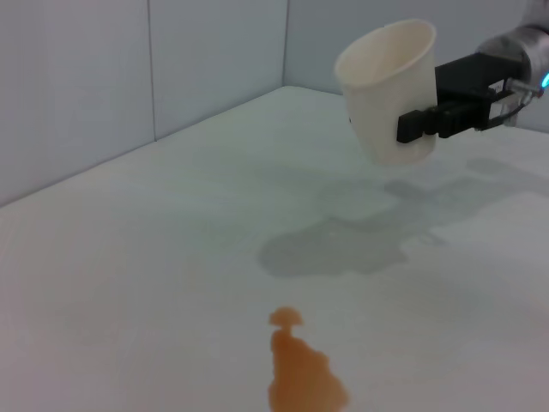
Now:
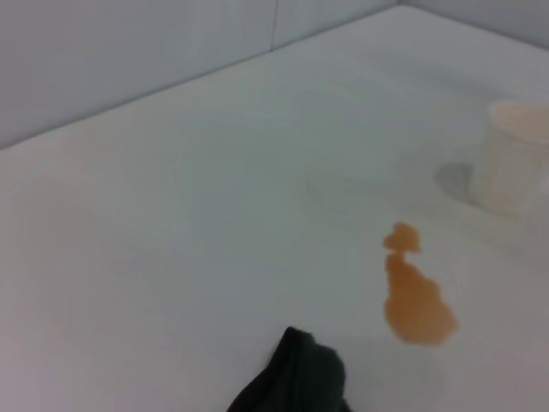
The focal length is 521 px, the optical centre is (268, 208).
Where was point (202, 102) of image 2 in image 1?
[76, 199]
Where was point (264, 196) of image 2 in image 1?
[139, 288]
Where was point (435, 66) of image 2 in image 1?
[319, 137]
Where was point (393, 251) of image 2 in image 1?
[279, 327]
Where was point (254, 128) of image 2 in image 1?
[133, 218]
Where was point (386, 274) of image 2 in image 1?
[272, 353]
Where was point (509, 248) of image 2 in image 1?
[398, 305]
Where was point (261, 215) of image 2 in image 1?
[134, 311]
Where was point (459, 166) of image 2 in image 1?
[345, 228]
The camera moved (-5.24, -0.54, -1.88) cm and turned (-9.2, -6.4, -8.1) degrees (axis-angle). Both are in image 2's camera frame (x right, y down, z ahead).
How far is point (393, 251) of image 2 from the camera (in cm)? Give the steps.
Match in image 1: (279, 327)
Lens distortion: small
Corrected for the turn = (279, 327) rotated by (9.2, 6.4, 8.1) degrees = (326, 247)
Shift in x = 326 - 393 = -67 px
Pixels from centre = 326 - 268 = 58 px
Depth = (focal length × move right - pixels from centre × move ahead) / shift = (521 × (-5.24) - 58 × (-1.88)) / (-67) = (-2730.04 - (-109.04)) / (-67) = -2621 / (-67) = 39.1 cm
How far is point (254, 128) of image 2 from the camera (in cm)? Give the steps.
Match in image 1: (133, 218)
Lens distortion: small
Corrected for the turn = (133, 218) rotated by (9.2, 6.4, 8.1) degrees = (198, 120)
Shift in x = 198 - 254 = -56 px
Pixels from centre = 198 - 268 = -70 px
Depth = (focal length × move right - pixels from centre × move ahead) / shift = (521 × (-5.24) - (-70) × (-1.88)) / (-56) = (-2730.04 - 131.6) / (-56) = -2861.64 / (-56) = 51.1 cm
